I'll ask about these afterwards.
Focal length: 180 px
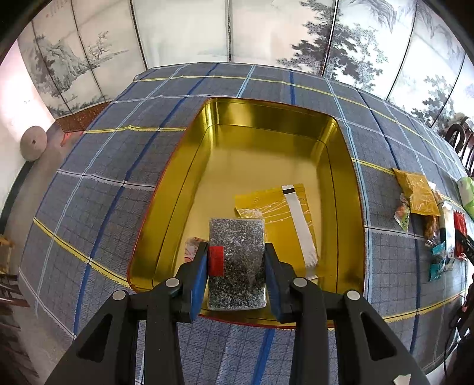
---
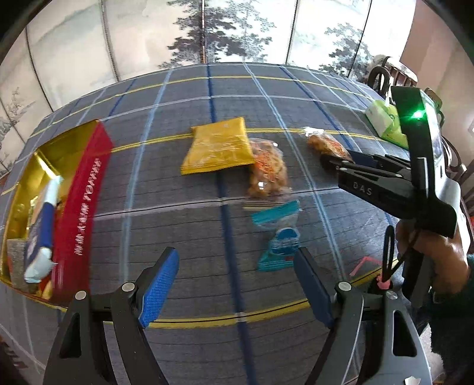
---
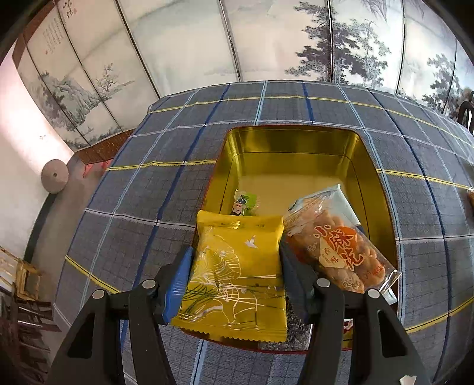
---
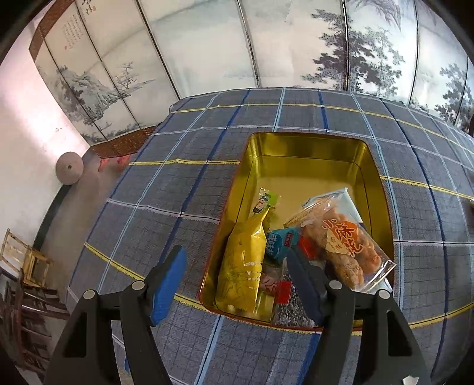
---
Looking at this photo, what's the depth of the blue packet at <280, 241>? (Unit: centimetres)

17.3

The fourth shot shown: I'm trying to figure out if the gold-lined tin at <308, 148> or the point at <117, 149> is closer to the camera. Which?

gold-lined tin at <308, 148>

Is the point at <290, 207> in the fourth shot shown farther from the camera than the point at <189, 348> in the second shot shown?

Yes

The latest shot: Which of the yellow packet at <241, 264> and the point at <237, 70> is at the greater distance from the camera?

point at <237, 70>

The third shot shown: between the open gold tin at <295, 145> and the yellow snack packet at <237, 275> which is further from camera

open gold tin

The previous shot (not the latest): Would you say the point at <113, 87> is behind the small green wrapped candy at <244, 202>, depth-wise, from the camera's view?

Yes

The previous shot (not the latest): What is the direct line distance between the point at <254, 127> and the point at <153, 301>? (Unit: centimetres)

21.7

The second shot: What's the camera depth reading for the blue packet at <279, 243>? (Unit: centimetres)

13.8

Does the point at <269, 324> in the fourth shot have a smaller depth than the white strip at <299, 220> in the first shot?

Yes

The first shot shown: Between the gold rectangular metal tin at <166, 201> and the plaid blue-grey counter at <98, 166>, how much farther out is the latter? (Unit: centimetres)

6.4

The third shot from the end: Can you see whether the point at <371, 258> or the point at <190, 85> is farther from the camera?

point at <190, 85>

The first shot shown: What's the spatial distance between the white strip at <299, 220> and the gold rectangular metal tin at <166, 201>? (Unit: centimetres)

12.2

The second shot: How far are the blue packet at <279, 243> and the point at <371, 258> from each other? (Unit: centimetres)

11.9

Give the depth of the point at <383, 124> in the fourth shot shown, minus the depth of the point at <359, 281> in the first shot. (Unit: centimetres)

17.7

